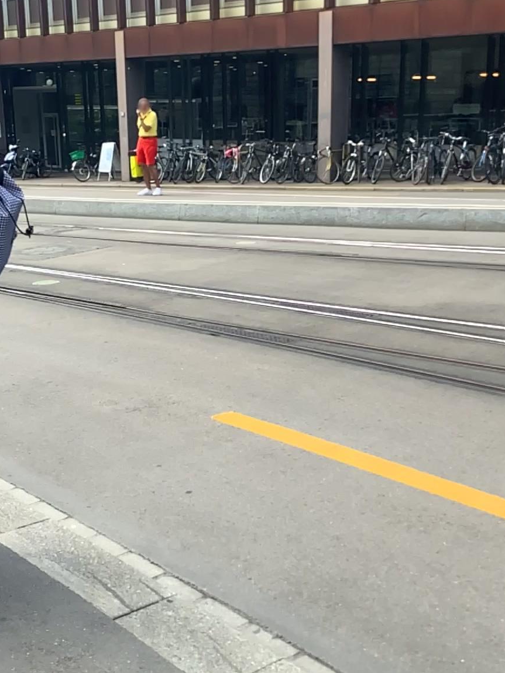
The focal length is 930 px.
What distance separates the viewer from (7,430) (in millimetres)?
4645

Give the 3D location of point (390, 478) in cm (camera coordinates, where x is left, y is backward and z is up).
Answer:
(-57, -388, -59)

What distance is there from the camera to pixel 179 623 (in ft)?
8.74

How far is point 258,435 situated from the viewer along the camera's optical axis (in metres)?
4.47

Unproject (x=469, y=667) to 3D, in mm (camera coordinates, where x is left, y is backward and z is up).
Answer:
(-590, -2574, -903)

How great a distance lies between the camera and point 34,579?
2908 millimetres

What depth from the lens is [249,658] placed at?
2.50 metres

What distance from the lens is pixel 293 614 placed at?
113 inches

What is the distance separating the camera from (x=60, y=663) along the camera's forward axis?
246 cm

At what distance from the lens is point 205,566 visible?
10.5ft

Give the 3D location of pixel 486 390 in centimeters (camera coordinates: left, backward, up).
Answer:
(-123, -495, -29)

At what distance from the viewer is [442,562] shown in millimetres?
3165
